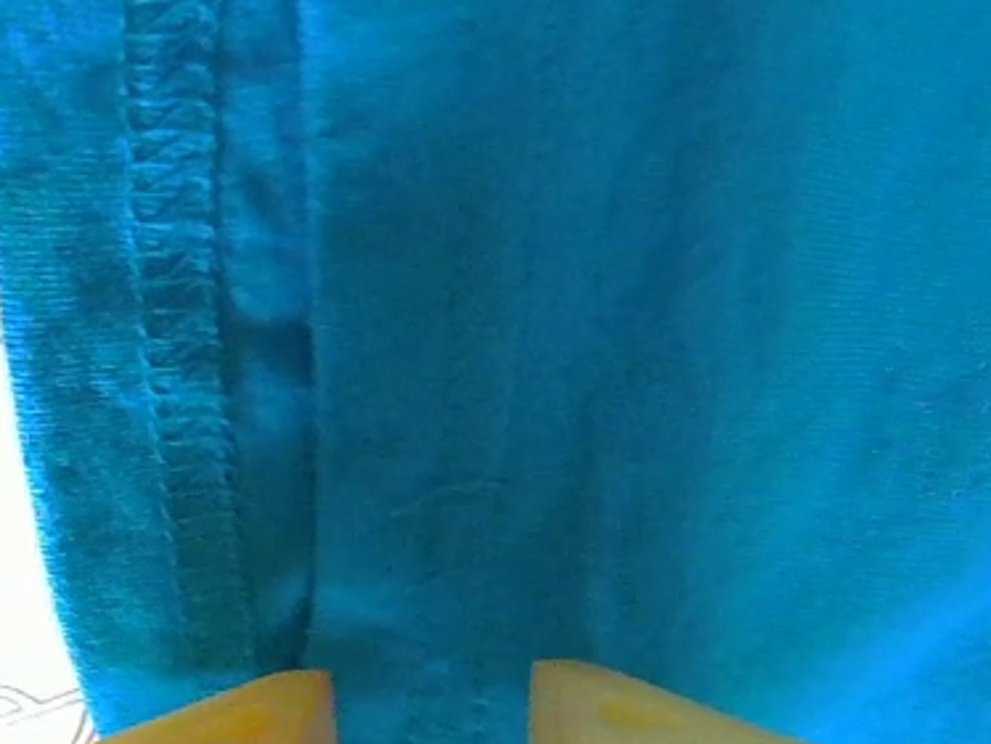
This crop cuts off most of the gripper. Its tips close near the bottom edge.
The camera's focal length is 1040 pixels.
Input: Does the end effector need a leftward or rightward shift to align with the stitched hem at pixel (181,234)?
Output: left
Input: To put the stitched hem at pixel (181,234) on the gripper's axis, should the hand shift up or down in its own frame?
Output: up
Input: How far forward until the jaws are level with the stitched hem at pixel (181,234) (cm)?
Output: 1.2cm
